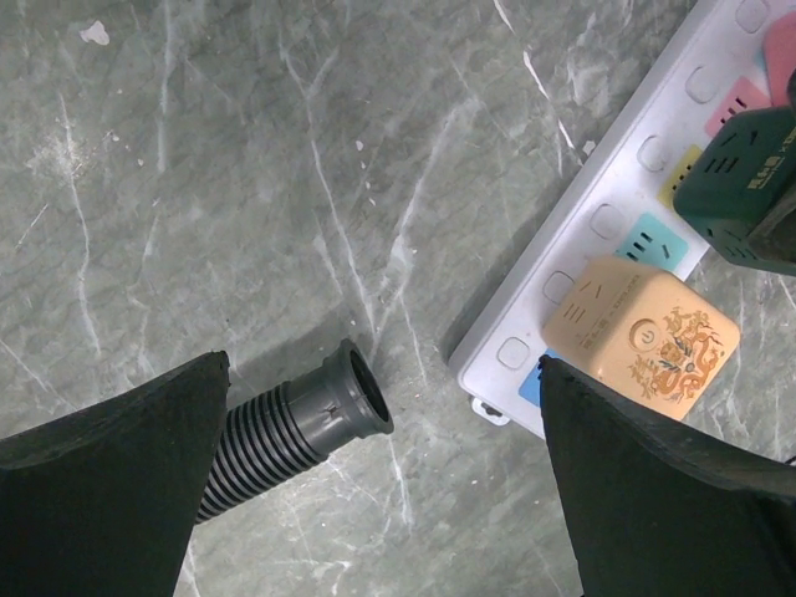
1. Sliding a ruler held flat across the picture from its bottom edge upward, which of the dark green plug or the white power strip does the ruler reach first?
the dark green plug
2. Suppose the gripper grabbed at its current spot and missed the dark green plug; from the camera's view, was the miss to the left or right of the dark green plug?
left
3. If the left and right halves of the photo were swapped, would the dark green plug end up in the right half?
no
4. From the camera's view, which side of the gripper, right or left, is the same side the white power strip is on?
right
